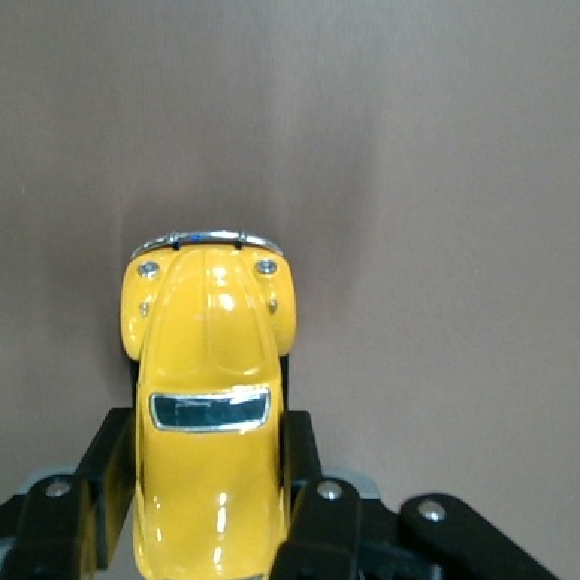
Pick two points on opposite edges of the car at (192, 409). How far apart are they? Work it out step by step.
True size ≈ 3.7 cm
Edge pixels: (135, 409), (284, 409)
Size in the image = 284 - 135 = 149 px
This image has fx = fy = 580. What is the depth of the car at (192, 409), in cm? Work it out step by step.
Depth = focal length × true size / size in the image = 580 × 3.7 / 149 = 14.4 cm
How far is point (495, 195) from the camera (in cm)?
17.0
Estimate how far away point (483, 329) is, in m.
0.175
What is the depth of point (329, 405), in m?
0.176
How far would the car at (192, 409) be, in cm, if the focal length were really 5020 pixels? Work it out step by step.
Depth = focal length × true size / size in the image = 5020 × 3.7 / 149 = 124.7 cm
